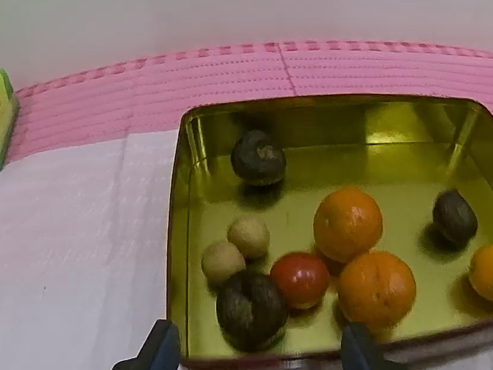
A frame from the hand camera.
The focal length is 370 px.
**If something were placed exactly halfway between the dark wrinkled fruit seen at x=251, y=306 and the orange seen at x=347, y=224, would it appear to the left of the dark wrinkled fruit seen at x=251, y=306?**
no

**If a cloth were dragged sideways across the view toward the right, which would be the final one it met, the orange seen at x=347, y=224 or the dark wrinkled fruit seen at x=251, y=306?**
the orange

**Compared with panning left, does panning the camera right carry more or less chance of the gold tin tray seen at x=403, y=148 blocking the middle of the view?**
more

